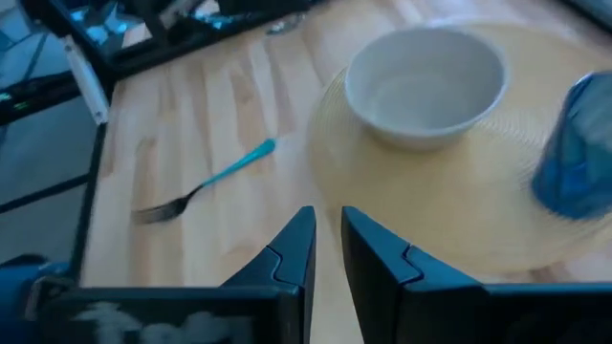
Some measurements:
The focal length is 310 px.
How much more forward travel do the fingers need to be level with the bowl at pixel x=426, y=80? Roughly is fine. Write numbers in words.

thirty-three centimetres

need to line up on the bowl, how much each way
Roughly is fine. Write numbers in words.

right by fifteen centimetres, then up by two centimetres

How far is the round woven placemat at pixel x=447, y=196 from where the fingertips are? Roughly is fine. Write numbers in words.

twenty-six centimetres

